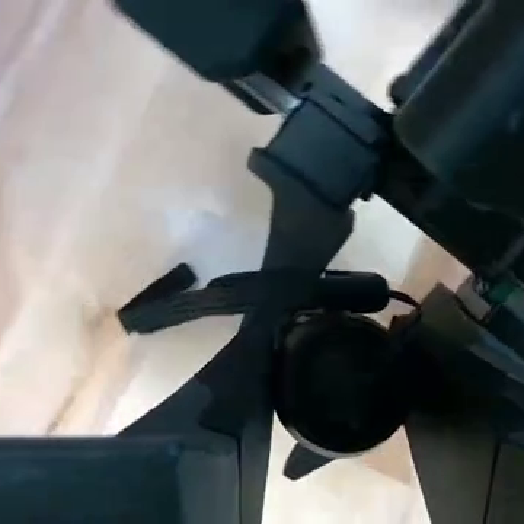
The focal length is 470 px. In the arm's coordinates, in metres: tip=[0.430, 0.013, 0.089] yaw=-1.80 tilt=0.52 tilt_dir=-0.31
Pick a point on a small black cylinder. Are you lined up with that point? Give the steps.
Small black cylinder: at (334, 382)
Spot straight below the gripper: (350, 343)
Gap right in the image ~ -0.006 m
Gap up in the image ~ -0.006 m
Image right, in the arm's axes = (cos(yaw), sin(yaw)) = (cos(-1.80), sin(-1.80)) = (-0.227, -0.974)
Image up, in the arm's axes = (-sin(yaw), cos(yaw)) = (0.974, -0.227)
Move = gap right * image right + gap up * image up = -0.006 * (-0.227, -0.974) + (-0.006) * (0.974, -0.227) = (-0.004, 0.007) m
Goal = tip + move = (0.430, 0.013) + (-0.004, 0.007) = (0.426, 0.020) m
Distance to move = sqrt((-0.004)**2 + 0.007**2) = 0.008 m
Lined up (within 0.02 m)? 0.008 < 0.02, so yes
